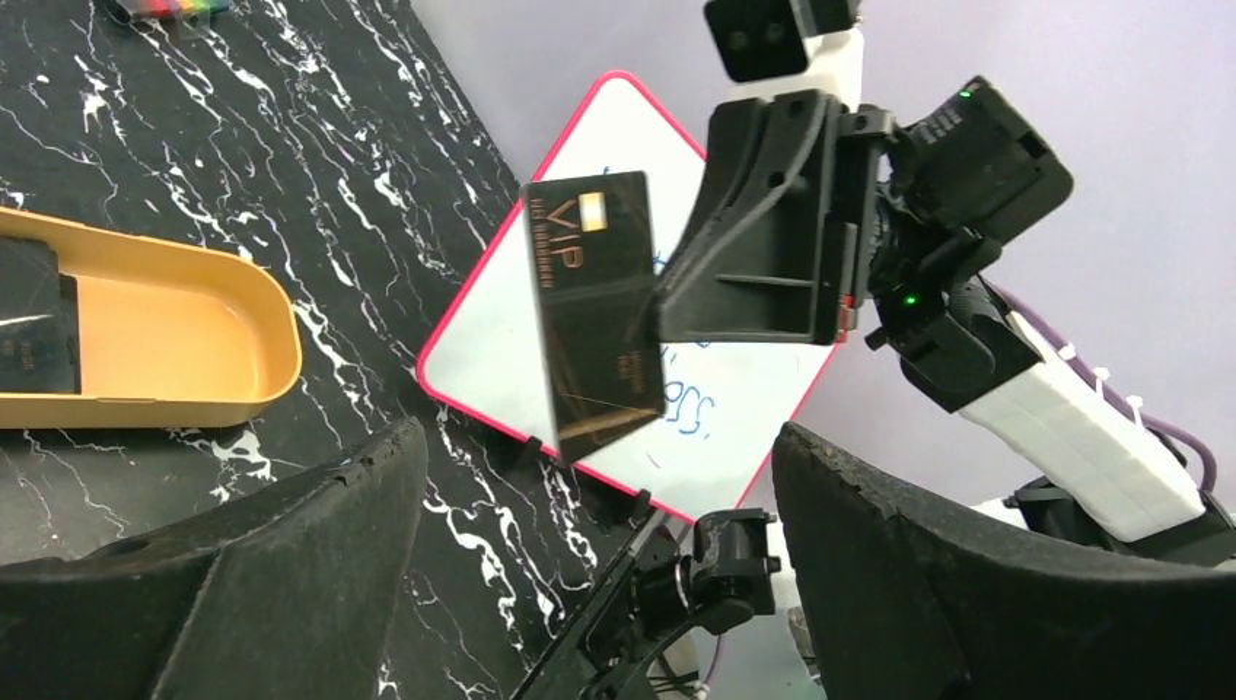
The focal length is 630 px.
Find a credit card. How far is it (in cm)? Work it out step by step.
Pixel: (585, 212)
Edges: (583, 178), (612, 442)
Size in pixels = √((612 - 583)² + (442 - 178)²) = 266 px
True size ≈ 8.2 cm
Depth = focal length × true size / size in pixels = 630 × 8.2 / 266 = 19.4 cm
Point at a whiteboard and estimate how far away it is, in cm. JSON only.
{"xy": [693, 458], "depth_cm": 65.9}
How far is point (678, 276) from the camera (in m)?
0.220
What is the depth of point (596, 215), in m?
0.192
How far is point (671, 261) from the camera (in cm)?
23.0
